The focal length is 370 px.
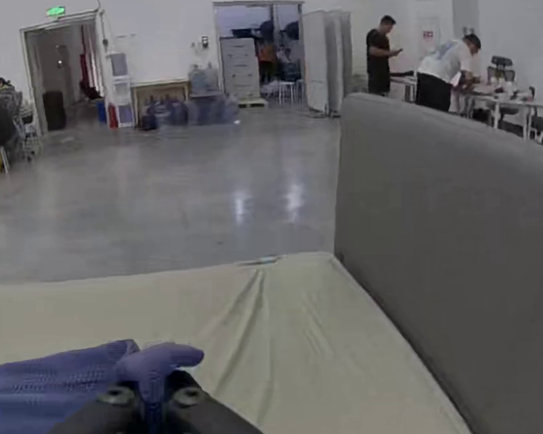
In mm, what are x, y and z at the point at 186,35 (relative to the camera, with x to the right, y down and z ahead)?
(-1320, -3166, 5902)

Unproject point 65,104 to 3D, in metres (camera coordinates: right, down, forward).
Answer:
(-3.826, -2.216, 6.152)

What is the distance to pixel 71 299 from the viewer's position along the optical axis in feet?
3.107

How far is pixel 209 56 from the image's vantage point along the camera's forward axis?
20.212 ft

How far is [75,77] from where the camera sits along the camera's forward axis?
19.685ft

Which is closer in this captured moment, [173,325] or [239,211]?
[173,325]

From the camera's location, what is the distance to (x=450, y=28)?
6.081 meters

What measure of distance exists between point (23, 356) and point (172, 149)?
4.041 metres

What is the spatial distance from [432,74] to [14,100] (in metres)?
5.045

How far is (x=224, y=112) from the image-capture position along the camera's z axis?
5.878 meters

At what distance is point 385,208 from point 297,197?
2.168 m

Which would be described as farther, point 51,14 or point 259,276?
point 51,14

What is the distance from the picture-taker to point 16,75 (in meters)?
5.118

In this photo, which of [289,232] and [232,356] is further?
[289,232]

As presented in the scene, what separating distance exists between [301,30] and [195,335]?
6.851 m

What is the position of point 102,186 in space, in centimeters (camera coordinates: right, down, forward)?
(-158.6, -29.3, 327.1)

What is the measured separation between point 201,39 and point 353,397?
21.194ft

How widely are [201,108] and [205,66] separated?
997mm

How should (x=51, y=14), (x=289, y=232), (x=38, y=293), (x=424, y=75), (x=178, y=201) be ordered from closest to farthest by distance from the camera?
(x=38, y=293) → (x=289, y=232) → (x=178, y=201) → (x=424, y=75) → (x=51, y=14)

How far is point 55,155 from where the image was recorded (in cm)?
448.3

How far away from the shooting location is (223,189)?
10.605ft

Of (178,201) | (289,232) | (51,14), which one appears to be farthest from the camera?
(51,14)

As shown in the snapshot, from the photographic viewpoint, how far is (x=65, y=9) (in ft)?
16.452
